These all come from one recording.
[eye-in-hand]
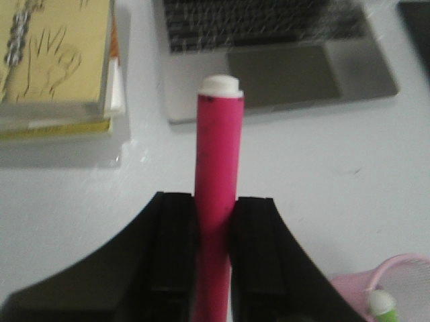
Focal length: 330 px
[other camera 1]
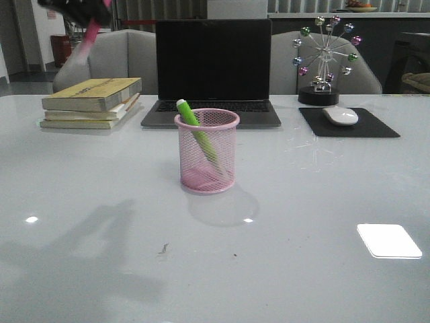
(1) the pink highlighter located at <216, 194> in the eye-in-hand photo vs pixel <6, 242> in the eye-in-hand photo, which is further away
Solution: pixel <6, 242> in the eye-in-hand photo
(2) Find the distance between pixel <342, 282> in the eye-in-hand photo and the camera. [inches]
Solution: 11.8
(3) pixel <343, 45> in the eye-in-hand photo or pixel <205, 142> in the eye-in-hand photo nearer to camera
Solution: pixel <205, 142> in the eye-in-hand photo
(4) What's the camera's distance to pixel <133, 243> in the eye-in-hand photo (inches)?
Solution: 3.3
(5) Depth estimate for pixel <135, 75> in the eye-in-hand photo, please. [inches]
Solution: 16.2
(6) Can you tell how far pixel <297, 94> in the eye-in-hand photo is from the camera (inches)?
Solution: 16.4
